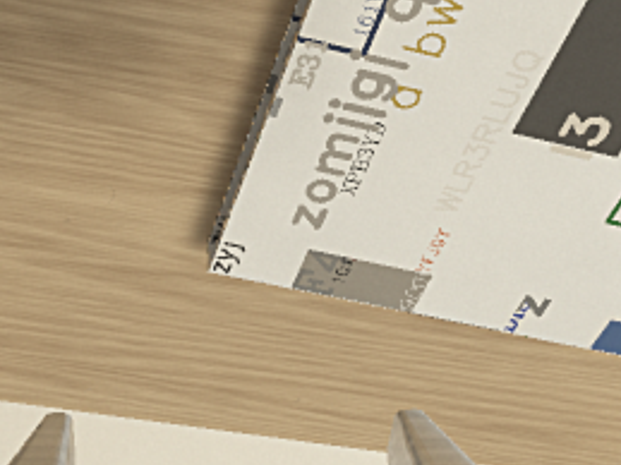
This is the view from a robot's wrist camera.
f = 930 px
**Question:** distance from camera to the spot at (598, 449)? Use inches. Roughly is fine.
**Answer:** It's 12 inches away.

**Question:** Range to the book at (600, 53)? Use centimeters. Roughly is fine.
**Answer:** Looks like 21 centimeters.

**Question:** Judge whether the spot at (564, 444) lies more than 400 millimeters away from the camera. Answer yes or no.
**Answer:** no

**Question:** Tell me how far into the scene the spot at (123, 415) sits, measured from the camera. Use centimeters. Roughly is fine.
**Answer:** I'd estimate 28 centimeters.

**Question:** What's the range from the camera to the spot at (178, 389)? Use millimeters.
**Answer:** Roughly 275 millimeters from the viewpoint.

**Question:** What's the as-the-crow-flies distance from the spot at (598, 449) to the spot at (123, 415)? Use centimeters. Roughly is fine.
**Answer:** It comes to 15 centimeters.

